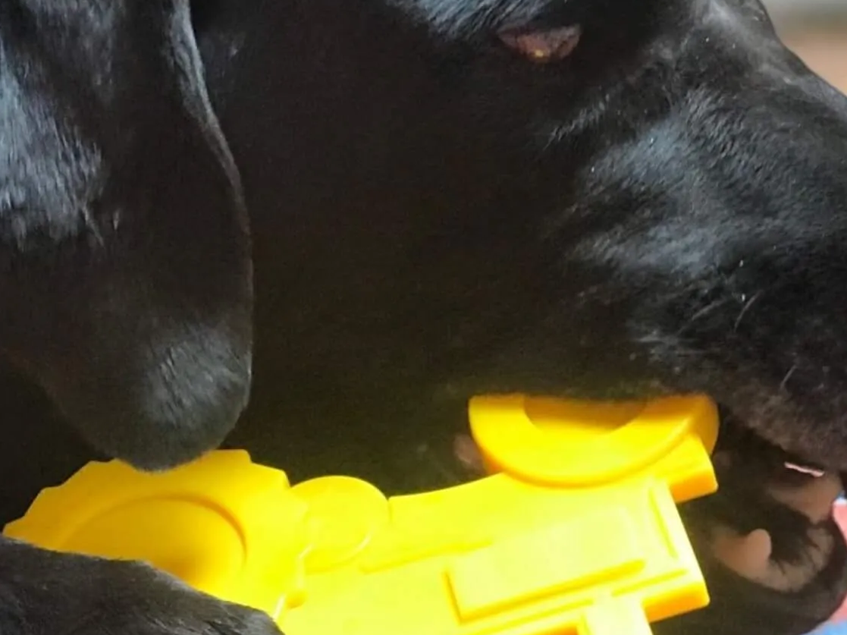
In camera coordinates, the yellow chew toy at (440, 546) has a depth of 20.2 in.
